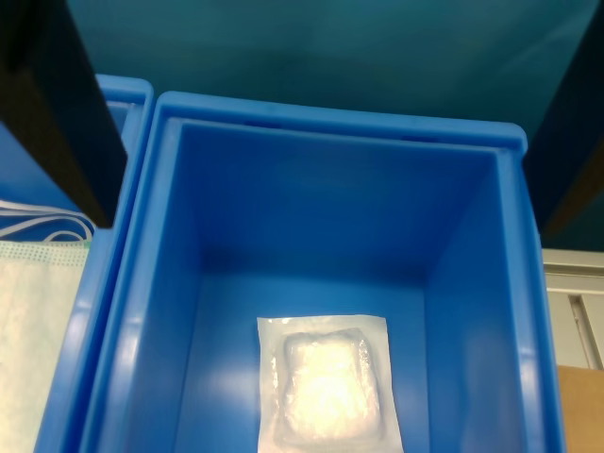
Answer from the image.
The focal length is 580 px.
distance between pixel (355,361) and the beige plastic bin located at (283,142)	not in view
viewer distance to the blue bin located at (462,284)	27 cm
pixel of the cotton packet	(329,387)
